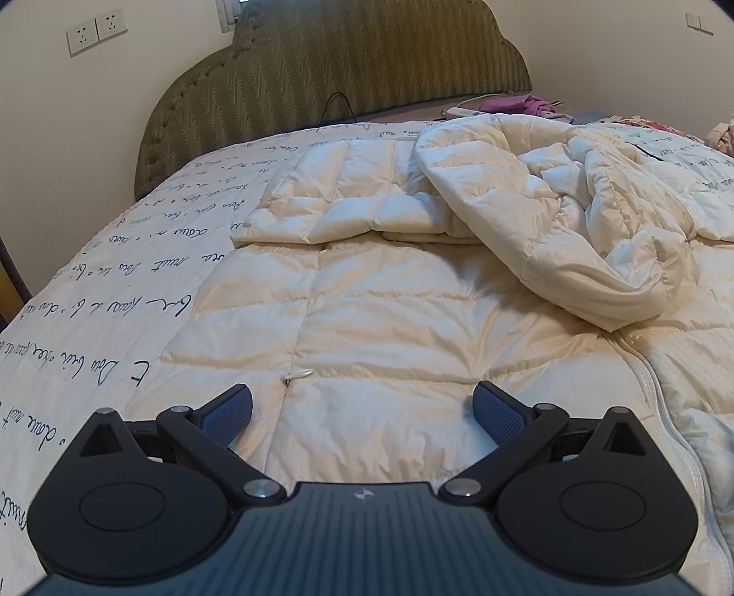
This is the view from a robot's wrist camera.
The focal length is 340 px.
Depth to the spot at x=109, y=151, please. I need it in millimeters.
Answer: about 668 mm
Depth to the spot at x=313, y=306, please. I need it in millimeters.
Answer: about 199 mm
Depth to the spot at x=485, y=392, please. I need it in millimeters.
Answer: about 121 mm
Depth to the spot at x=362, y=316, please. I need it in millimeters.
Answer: about 185 mm
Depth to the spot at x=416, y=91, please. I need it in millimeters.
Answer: about 1182 mm
